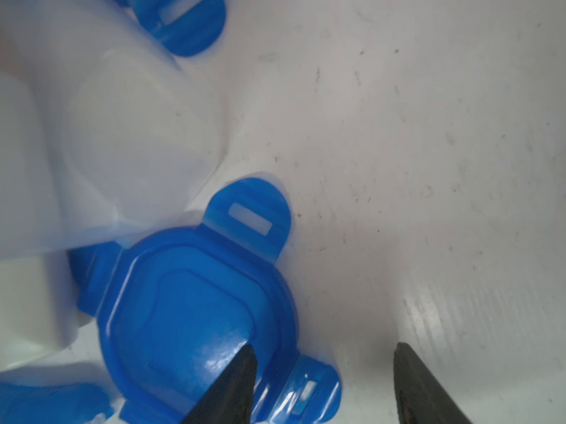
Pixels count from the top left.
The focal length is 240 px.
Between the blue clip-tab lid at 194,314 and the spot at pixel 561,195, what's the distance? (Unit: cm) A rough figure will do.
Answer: 14 cm
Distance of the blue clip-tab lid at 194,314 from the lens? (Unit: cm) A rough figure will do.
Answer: 10 cm
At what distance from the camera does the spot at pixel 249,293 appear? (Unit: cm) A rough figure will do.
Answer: 9 cm
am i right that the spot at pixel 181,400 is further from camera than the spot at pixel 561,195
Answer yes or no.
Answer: Yes
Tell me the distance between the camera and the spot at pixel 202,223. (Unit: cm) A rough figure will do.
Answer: 10 cm
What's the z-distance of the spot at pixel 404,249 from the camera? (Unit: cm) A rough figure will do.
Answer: 9 cm
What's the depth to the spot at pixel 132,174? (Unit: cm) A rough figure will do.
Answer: 10 cm
